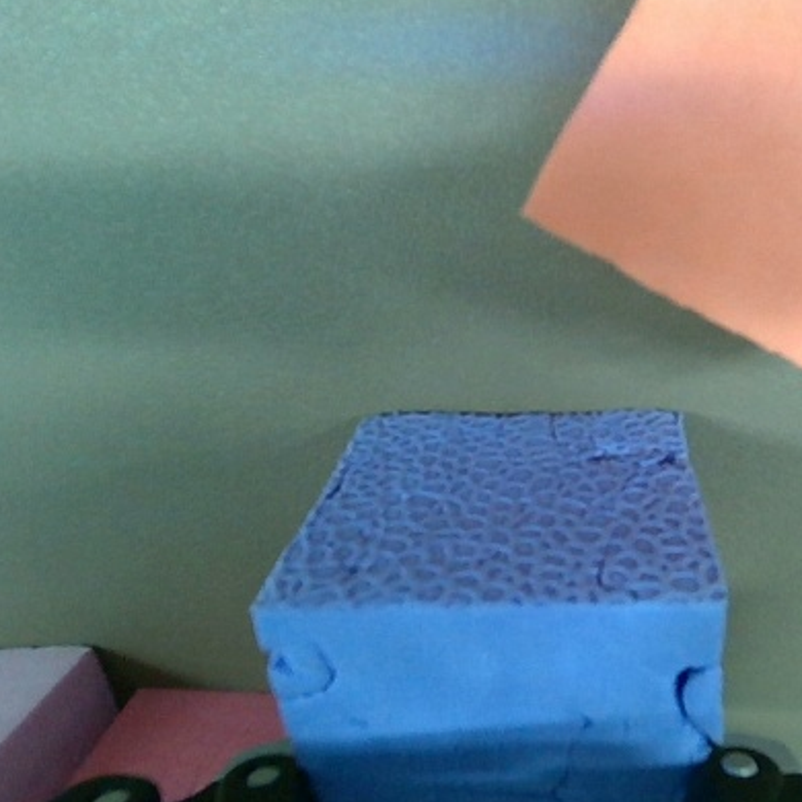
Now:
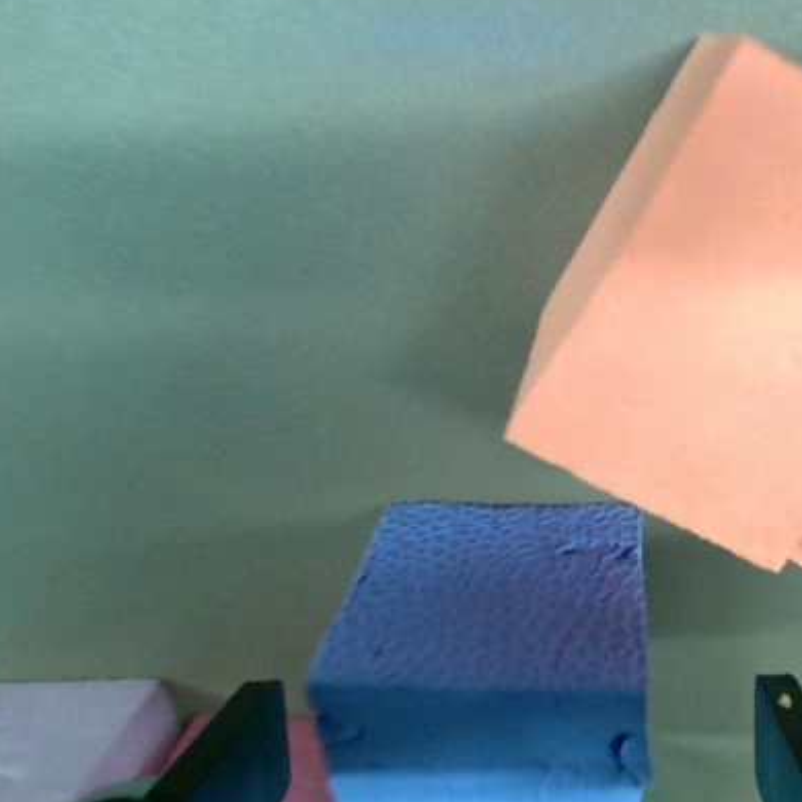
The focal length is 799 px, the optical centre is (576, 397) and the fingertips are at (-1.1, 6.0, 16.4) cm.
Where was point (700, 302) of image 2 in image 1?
out of view
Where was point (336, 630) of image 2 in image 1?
[296, 548]
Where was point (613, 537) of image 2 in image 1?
[651, 442]
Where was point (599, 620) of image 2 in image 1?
[647, 528]
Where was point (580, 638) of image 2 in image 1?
[626, 548]
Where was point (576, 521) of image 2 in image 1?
[602, 427]
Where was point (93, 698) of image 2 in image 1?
[7, 669]
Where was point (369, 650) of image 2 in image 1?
[340, 569]
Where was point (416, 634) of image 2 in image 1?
[403, 549]
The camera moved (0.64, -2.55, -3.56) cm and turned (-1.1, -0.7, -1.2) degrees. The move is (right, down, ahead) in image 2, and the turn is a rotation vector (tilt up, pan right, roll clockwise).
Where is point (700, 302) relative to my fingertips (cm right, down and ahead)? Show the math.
Same point in image 1: out of view, so can't triangulate
Estimated depth ≈ 10.6 cm
Right of the camera = (x − centre x) × depth / focal length = (700 − 576) × 10.6 / 799 = 1.6 cm
Down from the camera = (y − centre y) × depth / focal length = (302 − 397) × 10.6 / 799 = -1.3 cm
Offset = (right, down, depth) − fingertips = (1.6, -1.3, 10.6) − (-1.1, 6.0, 16.4) = (2.7, -7.3, -5.8) cm
Between the fingers? no
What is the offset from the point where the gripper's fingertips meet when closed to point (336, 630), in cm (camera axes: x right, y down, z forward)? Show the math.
Same point in image 1: (296, 548)
Lens distortion: small
Without the rotation = (296, 548) rotated by (1.1, 0.7, 1.2) degrees = (305, 526)
Shift in y = 526 − 630 = -104 px
Pixels from centre = 526 − 397 = 129 px
Depth = (focal length × move down − pixels from centre × move ahead) / shift = (799 × (-2.55) − 129 × (-3.56)) / (-104) = (-2037.45 − (-459.24)) / (-104) = -1578.21 / (-104) = 15.2 cm
Right of the camera = (x − centre x) × depth / focal length = (336 − 576) × 15.2 / 799 = -4.6 cm
Down from the camera = (y − centre y) × depth / focal length = (630 − 397) × 15.2 / 799 = 4.4 cm
Offset = (right, down, depth) − fingertips = (-4.6, 4.4, 15.2) − (-1.1, 6.0, 16.4) = (-3.5, -1.6, -1.2) cm
Between the fingers? maybe
